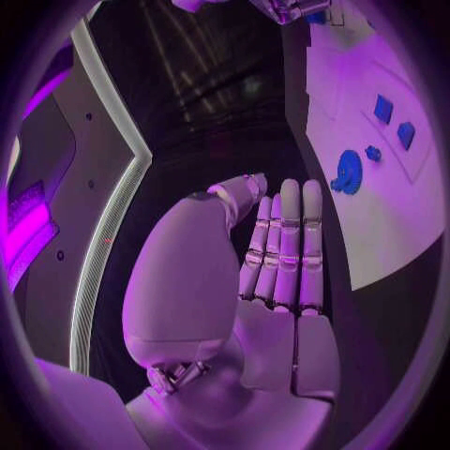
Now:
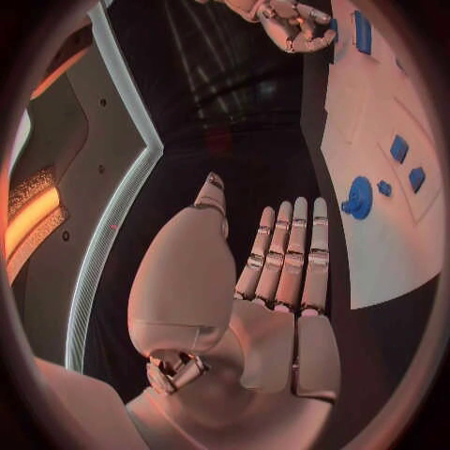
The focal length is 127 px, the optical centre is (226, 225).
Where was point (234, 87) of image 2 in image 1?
[218, 87]
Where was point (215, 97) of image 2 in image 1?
[200, 99]
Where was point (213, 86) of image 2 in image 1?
[197, 88]
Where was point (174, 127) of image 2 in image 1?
[162, 134]
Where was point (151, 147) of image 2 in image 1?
[139, 156]
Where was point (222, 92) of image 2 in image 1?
[207, 93]
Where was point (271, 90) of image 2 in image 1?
[254, 86]
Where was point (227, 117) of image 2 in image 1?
[213, 118]
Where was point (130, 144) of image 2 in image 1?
[119, 156]
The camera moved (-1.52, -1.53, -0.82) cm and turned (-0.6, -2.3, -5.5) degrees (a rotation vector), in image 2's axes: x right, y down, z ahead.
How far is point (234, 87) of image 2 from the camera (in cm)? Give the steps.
Same point in image 1: (218, 87)
Lens distortion: small
Without the rotation = (218, 87) rotated by (0.6, 2.3, 5.5) degrees = (237, 84)
Parallax in x = 237 - 234 = 3 px, too small to triangulate
Depth by eye ~ 90.9 cm
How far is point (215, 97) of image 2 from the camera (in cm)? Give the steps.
Same point in image 1: (200, 99)
Lens distortion: too large to triangulate
Depth by eye ~ 104.5 cm
